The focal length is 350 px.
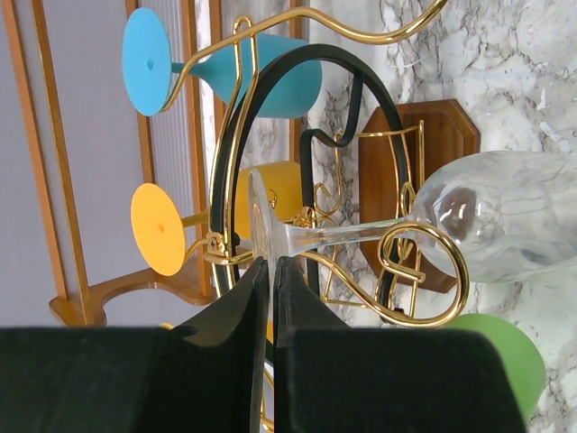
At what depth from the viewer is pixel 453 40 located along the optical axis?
0.358m

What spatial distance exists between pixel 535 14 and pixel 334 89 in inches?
8.64

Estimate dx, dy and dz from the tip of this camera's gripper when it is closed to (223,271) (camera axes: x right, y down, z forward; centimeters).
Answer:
(-3.3, 1.1, 5.5)

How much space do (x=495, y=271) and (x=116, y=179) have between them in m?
0.539

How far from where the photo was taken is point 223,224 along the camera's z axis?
0.651ft

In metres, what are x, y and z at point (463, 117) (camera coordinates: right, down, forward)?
(0.176, -0.106, 0.358)

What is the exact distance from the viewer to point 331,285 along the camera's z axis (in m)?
0.532

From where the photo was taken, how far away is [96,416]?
29 mm

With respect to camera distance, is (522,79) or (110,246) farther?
(110,246)

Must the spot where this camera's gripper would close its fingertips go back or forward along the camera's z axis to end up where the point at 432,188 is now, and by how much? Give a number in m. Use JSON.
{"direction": "forward", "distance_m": 0.026}

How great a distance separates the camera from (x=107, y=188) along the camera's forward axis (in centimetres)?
54.6

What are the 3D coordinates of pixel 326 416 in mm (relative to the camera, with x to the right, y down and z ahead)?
(3, 16, 29)

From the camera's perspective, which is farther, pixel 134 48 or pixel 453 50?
pixel 453 50

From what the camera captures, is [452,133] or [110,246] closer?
[452,133]

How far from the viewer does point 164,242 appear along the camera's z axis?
0.279 meters

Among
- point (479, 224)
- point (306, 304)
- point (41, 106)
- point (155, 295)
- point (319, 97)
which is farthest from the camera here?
point (155, 295)

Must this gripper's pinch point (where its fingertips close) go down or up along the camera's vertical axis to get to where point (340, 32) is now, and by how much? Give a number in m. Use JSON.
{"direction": "up", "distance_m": 0.105}

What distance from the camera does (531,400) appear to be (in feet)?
0.813

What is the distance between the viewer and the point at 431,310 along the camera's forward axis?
43.4cm

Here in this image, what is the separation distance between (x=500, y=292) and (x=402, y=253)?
0.366 feet

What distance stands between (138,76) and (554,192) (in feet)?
0.938

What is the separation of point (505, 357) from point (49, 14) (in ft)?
1.926

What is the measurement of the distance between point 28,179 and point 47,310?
8.21 inches

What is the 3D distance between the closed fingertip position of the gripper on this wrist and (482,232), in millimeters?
95

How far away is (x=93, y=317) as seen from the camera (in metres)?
0.404

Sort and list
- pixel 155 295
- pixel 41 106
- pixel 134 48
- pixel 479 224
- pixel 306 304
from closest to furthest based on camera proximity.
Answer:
pixel 306 304 → pixel 479 224 → pixel 134 48 → pixel 41 106 → pixel 155 295

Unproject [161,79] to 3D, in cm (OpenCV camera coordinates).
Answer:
(-9.5, -10.3, 25.5)
